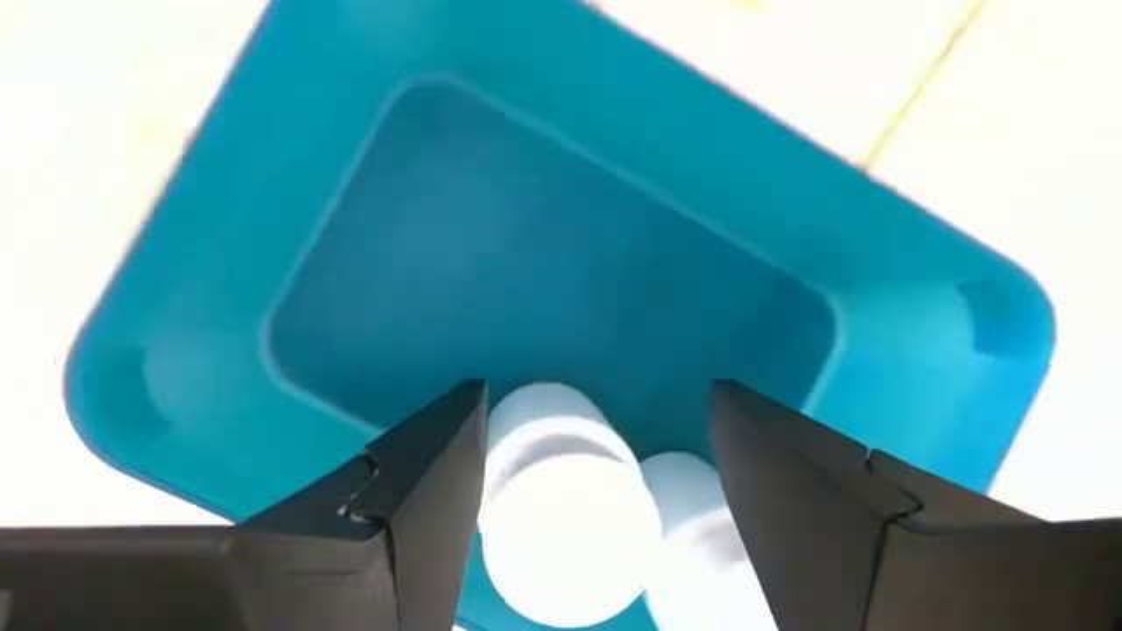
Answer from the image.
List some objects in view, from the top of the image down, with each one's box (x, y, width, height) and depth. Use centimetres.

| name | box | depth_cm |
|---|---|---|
| blue plastic bin | [67, 0, 987, 519] | 17.5 |
| white cylindrical bottle | [479, 382, 182, 245] | 11.1 |
| white cylindrical bottle | [642, 452, 135, 179] | 12.9 |

